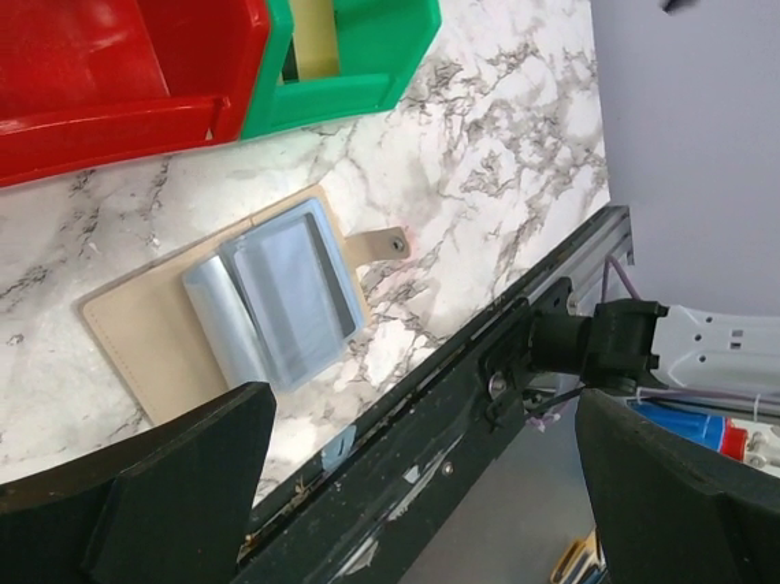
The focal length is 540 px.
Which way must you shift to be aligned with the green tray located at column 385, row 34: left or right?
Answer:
left
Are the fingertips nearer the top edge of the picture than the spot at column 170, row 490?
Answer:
yes
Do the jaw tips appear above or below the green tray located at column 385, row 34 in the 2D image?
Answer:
below
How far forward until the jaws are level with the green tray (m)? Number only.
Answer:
0.259
